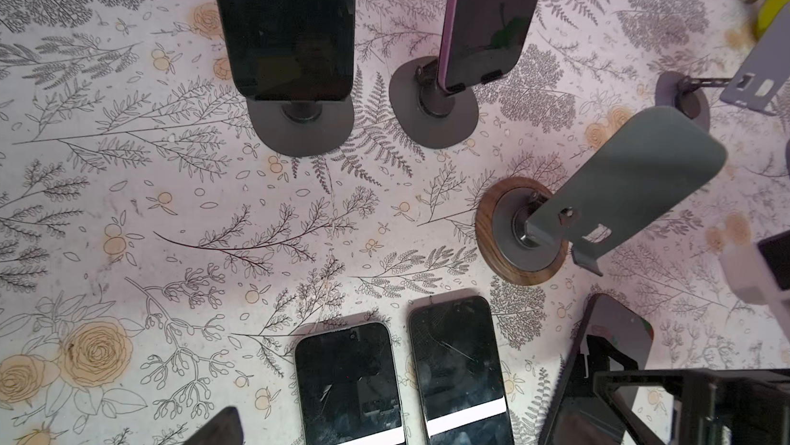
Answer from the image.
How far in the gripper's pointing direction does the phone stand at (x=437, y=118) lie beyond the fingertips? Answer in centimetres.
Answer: ~24.6 centimetres
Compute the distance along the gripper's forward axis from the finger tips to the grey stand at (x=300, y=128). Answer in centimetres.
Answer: ~21.1 centimetres
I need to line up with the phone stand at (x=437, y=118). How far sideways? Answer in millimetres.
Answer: 37 millimetres to the right
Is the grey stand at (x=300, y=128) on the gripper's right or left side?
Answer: left
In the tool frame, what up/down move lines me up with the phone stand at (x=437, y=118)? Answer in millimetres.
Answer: 50 millimetres up
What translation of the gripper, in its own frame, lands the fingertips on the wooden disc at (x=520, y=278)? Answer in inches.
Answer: 4.3 inches to the right, 2.6 inches down and 7.0 inches forward
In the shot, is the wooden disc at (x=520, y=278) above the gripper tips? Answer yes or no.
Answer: yes
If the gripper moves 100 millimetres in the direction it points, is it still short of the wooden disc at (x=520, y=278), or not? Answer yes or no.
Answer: yes
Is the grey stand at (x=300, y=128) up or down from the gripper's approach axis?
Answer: up
